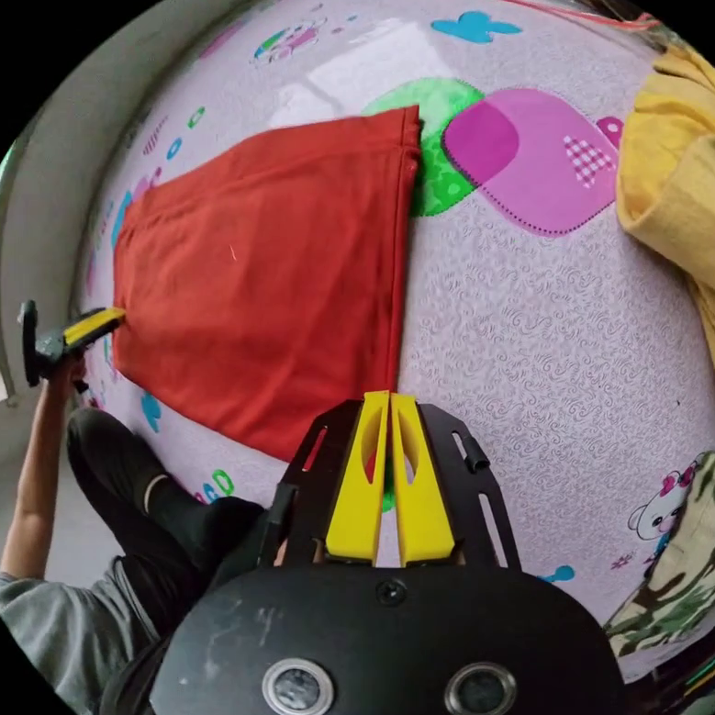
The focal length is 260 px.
Q: How much distance separates the camera from pixel (572, 383)?
A: roughly 12.9cm
Q: What distance separates pixel (564, 293) from the camera?
A: roughly 12.6cm
Q: Along the viewing direction, how far away is pixel (236, 559)?
A: roughly 22.1cm
Q: Work out which of pixel (284, 493) and pixel (564, 565) is closer to the camera.
A: pixel (284, 493)
